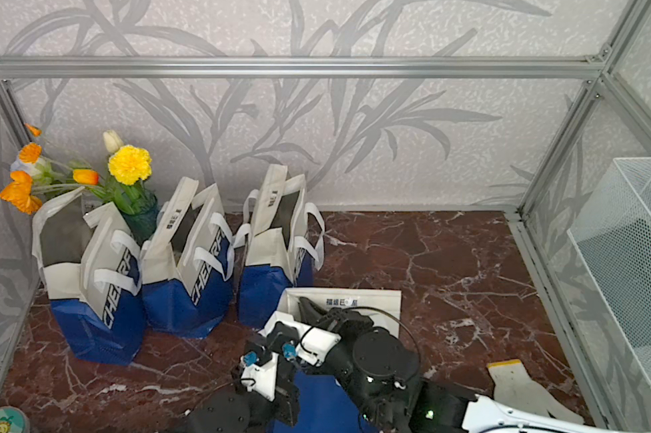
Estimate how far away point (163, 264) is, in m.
0.84
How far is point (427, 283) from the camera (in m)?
1.10
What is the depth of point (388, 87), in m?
1.03
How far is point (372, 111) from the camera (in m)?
1.07
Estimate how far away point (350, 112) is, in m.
1.07
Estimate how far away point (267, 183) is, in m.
0.91
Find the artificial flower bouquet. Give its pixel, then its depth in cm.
(34, 178), 92.8 cm
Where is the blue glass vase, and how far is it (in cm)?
(140, 206), 99.6 cm
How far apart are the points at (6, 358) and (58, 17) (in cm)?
68.8
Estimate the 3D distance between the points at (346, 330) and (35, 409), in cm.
62.8
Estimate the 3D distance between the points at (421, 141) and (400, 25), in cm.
28.8
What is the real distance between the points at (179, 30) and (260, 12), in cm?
15.7
